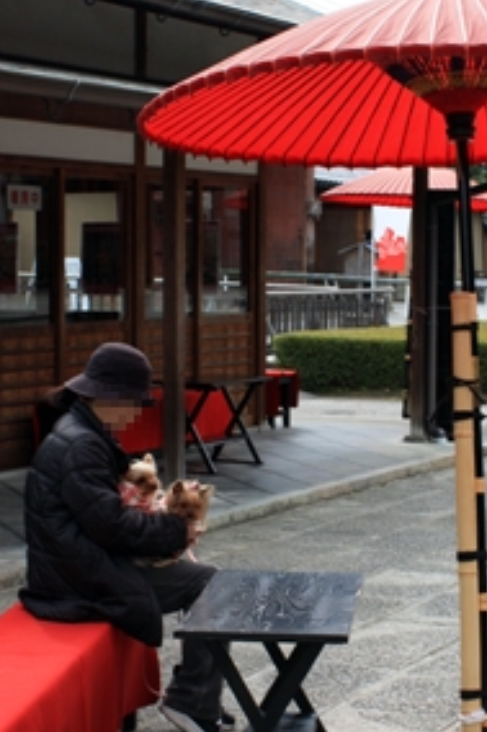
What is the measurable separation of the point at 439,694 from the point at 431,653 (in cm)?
68

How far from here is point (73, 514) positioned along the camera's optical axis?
4896 mm

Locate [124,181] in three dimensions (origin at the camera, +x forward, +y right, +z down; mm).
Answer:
(12556, -944, -1469)

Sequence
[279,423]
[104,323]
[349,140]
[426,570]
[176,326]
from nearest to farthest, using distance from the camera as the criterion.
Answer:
[349,140]
[426,570]
[176,326]
[104,323]
[279,423]

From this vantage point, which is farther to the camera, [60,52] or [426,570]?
[60,52]

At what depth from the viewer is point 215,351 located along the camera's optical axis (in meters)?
14.0

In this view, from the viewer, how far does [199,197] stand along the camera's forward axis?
13.7 meters

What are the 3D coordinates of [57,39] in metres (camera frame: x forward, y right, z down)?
(11.19, -1.31, -2.31)

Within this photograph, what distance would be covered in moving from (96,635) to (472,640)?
3.90 ft

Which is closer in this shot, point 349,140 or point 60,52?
point 349,140

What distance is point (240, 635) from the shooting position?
4.29 metres

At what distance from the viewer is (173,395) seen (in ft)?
34.3

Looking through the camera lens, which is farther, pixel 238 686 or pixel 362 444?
pixel 362 444

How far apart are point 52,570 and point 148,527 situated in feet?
1.16

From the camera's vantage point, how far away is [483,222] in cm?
4558

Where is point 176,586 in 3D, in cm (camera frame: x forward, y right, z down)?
(526, -22, 74)

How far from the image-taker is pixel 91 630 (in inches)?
194

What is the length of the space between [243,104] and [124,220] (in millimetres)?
7529

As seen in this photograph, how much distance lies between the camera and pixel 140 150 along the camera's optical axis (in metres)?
12.6

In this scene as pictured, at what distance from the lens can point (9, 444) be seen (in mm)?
11549

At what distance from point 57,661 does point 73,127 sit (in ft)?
25.4

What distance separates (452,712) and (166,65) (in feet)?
25.1

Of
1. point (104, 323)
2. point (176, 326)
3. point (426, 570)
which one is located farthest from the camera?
point (104, 323)
